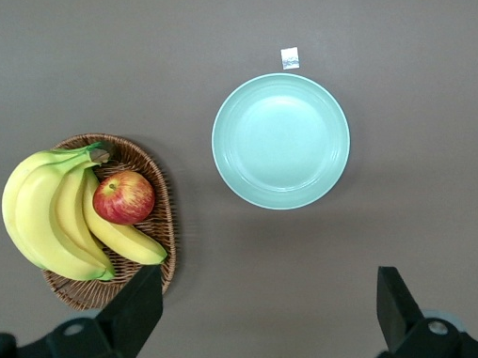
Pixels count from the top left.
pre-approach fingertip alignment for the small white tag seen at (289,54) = Right: 0 centimeters; up: 15 centimeters.
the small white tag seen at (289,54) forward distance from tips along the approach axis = 39 centimeters.
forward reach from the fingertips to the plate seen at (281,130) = 38 centimeters.
